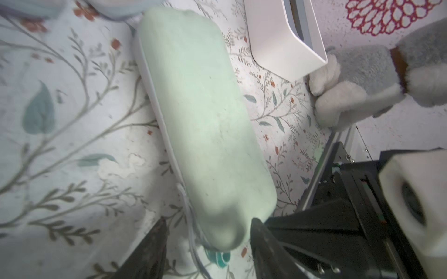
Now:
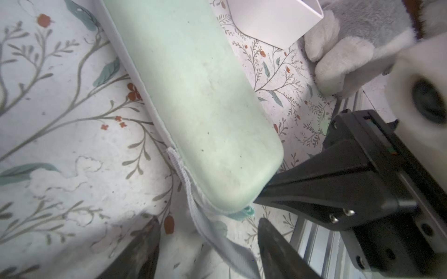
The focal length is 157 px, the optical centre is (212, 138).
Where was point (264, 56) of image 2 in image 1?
[274, 86]
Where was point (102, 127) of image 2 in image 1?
[148, 132]
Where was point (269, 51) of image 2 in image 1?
[278, 83]
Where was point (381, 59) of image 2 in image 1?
[372, 105]
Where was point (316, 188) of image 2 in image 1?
moved
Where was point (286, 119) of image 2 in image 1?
[286, 144]
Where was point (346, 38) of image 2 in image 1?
[344, 82]
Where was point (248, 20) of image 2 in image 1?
[265, 56]
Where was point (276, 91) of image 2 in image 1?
[280, 118]
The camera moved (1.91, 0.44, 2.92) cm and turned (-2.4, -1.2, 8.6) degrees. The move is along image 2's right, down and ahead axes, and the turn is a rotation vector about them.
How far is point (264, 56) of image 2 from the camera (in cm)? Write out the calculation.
Match in image 1: (274, 86)
Lens distortion: small, but non-square pixels can throw off triangulation
Estimated depth ≈ 22.6 cm
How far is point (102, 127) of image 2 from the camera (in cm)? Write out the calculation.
Match in image 1: (148, 132)
Lens distortion: small
With the camera's turn undone = (148, 132) rotated by (2.4, 1.2, -8.6) degrees = (151, 135)
Parallax in x = 151 - 102 = 49 px
Pixels from centre = 151 - 212 = -61 px
Depth = (focal length · move right - pixels from centre · move ahead) / parallax = (157 · 1.91 - (-61) · 2.92) / 49 = (299.87 - (-178.12)) / 49 = 477.99 / 49 = 9.8 cm
